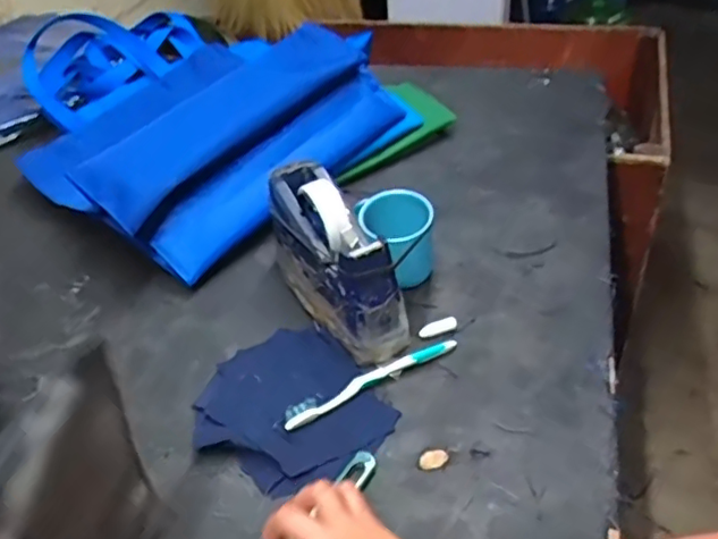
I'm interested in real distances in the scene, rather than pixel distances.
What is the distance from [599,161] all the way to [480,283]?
0.290 m

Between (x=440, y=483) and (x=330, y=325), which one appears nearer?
(x=440, y=483)

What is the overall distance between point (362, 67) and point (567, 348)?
0.459 meters

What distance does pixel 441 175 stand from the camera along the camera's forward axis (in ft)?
2.847

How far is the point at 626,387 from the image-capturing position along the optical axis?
1457mm

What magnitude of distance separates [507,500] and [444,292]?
0.250m

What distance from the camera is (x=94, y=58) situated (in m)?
1.055

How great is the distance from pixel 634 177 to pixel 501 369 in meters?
0.700

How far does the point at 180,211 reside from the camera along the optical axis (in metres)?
0.735

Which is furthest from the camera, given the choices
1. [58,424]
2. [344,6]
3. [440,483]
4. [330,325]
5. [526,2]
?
[526,2]

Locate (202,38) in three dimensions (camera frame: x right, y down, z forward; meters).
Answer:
(-0.259, -0.383, 1.094)

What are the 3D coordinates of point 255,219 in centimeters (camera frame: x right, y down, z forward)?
(-11.5, -5.6, 73.9)

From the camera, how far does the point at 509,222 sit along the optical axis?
30.26 inches

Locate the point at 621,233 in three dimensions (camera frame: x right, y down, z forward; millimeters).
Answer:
(491, -68, 1258)

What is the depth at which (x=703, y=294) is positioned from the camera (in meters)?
1.792

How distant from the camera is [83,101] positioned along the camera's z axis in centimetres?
102.7

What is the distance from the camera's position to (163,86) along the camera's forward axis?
101.0 cm

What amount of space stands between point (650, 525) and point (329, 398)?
102.0 centimetres

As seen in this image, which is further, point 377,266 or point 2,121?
point 2,121

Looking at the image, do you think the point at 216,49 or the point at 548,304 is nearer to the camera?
the point at 548,304

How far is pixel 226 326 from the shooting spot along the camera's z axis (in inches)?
27.28

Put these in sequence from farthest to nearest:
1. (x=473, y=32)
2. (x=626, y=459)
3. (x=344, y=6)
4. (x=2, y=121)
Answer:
(x=344, y=6), (x=473, y=32), (x=626, y=459), (x=2, y=121)

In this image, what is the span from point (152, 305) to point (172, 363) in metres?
0.097
